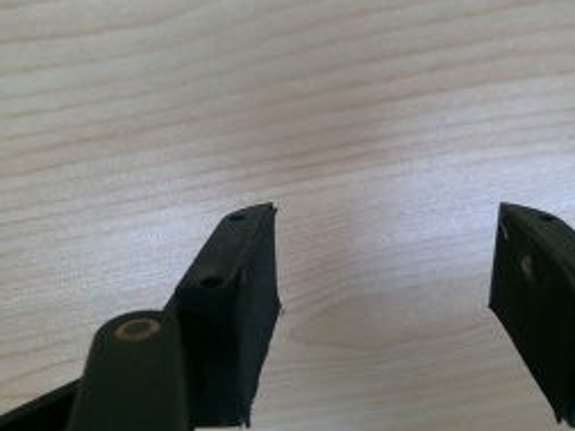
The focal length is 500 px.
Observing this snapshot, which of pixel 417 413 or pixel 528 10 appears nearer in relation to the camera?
pixel 528 10

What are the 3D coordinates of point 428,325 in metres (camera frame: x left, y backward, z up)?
(-0.052, -0.176, -0.040)

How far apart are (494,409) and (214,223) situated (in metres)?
0.130

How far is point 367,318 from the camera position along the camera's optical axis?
0.574 ft

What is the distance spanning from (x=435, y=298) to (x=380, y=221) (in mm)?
36

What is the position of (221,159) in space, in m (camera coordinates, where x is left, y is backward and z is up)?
(0.020, -0.159, 0.018)

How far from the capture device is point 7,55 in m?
0.151

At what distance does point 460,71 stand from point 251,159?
72 mm

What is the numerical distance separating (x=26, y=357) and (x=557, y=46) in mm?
205

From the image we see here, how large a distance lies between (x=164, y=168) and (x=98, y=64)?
1.40 inches

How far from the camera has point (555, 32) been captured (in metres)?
0.147

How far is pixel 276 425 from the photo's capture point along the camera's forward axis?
7.38 inches

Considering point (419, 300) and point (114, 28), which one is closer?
point (114, 28)

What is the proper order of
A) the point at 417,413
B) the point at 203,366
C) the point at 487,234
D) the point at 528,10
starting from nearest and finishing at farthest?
the point at 203,366 → the point at 528,10 → the point at 487,234 → the point at 417,413

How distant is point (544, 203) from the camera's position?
0.533 ft

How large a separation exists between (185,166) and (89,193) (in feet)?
0.103

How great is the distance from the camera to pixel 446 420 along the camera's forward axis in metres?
0.188

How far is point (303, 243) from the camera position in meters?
0.167

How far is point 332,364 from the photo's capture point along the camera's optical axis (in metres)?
0.180

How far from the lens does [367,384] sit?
18.3 centimetres

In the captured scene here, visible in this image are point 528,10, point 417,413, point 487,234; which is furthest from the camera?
point 417,413

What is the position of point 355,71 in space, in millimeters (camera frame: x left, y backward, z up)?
(-21, -151, 44)
